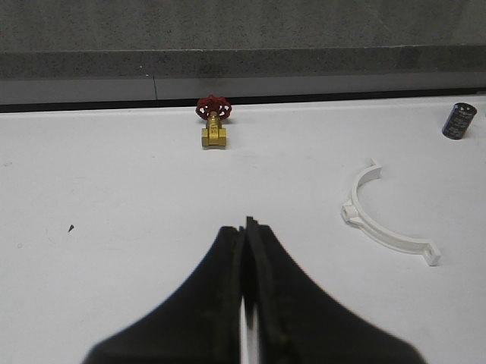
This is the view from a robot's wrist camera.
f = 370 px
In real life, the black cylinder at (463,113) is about 2.0 inches long.
